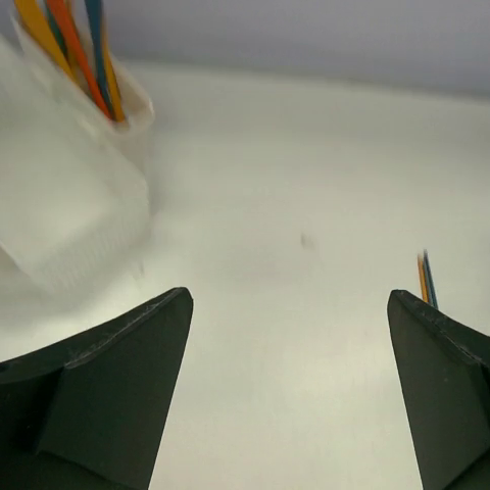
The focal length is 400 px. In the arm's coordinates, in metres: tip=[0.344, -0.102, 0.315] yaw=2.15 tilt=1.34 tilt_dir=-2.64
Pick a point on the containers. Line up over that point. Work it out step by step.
Containers: pixel (63, 204)
Spot straight below the gripper: (205, 387)
Offset right in the picture ≈ -0.170 m
Offset up in the picture ≈ 0.176 m
Picture right, in the arm's axes = (cos(yaw), sin(yaw)) = (cos(2.15), sin(2.15)) = (-0.547, 0.837)
Picture up, in the arm's axes = (-sin(yaw), cos(yaw)) = (-0.837, -0.547)
Move = offset right × picture right + offset up × picture up = -0.170 × (-0.547, 0.837) + 0.176 × (-0.837, -0.547) = (-0.054, -0.239) m
Goal = tip + move = (0.344, -0.102) + (-0.054, -0.239) = (0.290, -0.341) m
Distance to move = √((-0.054)² + (-0.239)²) = 0.245 m
Lined up to begin with (within 0.02 m)? 0.245 ≥ 0.02, so no
